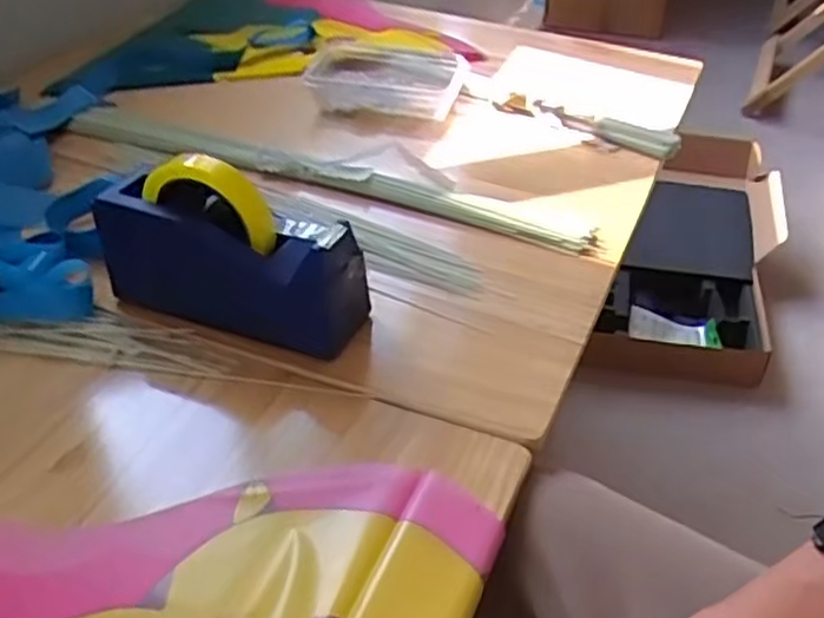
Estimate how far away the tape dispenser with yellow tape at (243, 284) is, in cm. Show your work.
Opposite edges: (92, 207), (369, 288)
True size ≈ 22.6 cm
Apparent size = √((369 - 92)² + (288 - 207)²) = 289 px
Focal length ≈ 790 px
Distance = focal length × true size / apparent size = 790 × 22.6 / 289 = 61.8 cm
